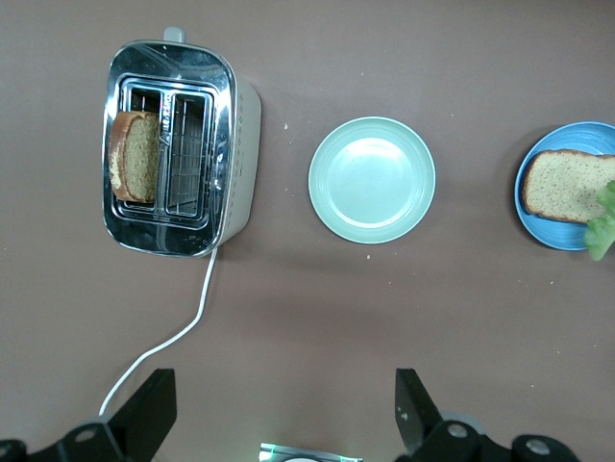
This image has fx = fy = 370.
fingers to the toaster at (206, 105) forward along the tool axis (centimeters) = 27.5
the bread slice at (135, 130) L/R of the jaws = left
the toaster at (206, 105) offset above or below gripper aim (wrist camera) (centimeters) = up by 18.6
